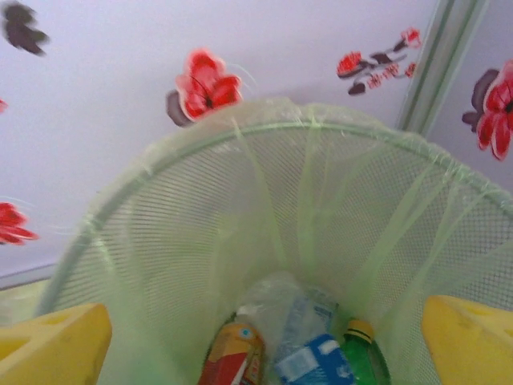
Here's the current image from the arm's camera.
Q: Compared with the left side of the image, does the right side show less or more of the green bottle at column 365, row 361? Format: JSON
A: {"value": "more"}
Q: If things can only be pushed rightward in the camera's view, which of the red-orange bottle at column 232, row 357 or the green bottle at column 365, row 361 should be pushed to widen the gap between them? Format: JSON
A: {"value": "the green bottle"}
